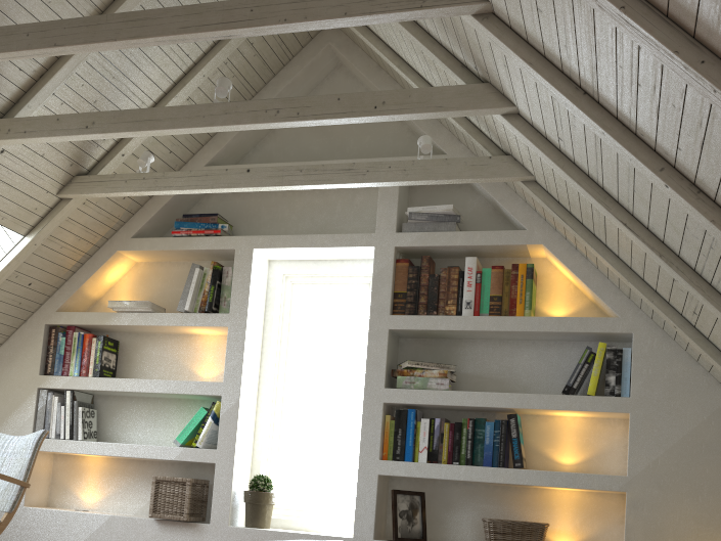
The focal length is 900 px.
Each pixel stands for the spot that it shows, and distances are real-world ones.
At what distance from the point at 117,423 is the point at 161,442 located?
277 mm

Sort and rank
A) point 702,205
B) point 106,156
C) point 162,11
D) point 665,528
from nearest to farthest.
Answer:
point 702,205 → point 162,11 → point 665,528 → point 106,156

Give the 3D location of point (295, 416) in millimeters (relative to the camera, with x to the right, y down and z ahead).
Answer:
(-327, 730, 4449)

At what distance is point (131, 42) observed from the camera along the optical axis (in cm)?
269

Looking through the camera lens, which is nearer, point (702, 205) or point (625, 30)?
point (625, 30)

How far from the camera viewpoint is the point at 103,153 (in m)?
4.12

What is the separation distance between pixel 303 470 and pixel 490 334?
3.80 feet

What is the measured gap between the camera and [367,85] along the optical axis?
457 centimetres

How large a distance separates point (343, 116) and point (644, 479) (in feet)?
6.14

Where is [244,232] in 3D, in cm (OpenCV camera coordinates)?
(-59, -19, 461)

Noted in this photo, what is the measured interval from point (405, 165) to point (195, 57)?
1.12m

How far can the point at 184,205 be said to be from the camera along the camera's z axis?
184 inches

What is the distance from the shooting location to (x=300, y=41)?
4.50 meters

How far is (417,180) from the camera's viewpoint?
362 cm

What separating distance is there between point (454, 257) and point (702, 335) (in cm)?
131

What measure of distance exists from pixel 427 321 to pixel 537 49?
1.82 m

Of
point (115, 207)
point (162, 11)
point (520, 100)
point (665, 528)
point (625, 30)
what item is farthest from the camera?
point (115, 207)

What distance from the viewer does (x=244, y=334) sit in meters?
4.24

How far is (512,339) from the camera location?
13.3ft

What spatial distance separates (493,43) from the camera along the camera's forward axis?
2.47 m

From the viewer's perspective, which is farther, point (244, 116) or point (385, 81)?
point (385, 81)

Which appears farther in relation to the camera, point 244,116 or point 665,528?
point 665,528

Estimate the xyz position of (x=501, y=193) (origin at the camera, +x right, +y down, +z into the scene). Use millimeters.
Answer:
(617, -328, 4078)
